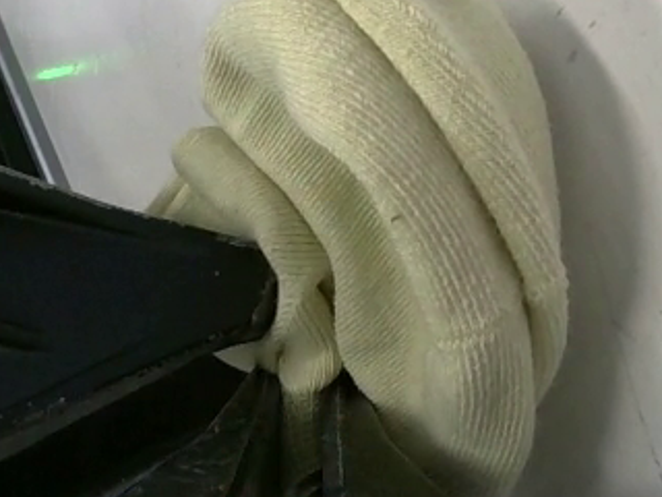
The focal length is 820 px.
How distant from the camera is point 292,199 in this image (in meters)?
0.117

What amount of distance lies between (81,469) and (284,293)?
1.76 inches

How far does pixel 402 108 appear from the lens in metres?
0.086

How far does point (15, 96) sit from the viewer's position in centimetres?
33.1

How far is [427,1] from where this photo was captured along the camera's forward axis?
3.33 inches

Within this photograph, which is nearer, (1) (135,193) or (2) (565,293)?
(2) (565,293)

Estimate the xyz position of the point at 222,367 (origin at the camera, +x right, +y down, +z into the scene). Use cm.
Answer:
(-1.8, 2.0, 13.7)

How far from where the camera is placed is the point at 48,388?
11.6 centimetres

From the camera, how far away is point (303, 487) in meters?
0.119

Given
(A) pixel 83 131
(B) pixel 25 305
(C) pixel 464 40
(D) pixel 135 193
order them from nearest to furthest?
(C) pixel 464 40 < (B) pixel 25 305 < (D) pixel 135 193 < (A) pixel 83 131

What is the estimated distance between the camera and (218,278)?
123 millimetres

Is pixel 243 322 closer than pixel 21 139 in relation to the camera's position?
Yes

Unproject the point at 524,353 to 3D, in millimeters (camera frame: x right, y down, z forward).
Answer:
(22, 12, 91)

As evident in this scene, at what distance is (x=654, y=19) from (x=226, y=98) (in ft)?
0.194

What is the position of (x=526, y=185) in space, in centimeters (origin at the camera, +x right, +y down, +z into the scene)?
(2.0, -0.6, 8.4)

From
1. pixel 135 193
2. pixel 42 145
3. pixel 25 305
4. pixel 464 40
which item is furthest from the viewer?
pixel 42 145

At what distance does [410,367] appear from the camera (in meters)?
0.107

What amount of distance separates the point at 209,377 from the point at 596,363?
0.066m

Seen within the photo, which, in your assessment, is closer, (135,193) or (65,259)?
(65,259)

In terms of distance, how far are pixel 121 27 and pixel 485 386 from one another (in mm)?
154

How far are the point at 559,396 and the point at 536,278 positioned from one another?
2.5 cm

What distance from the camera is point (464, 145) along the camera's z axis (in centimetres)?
8.4
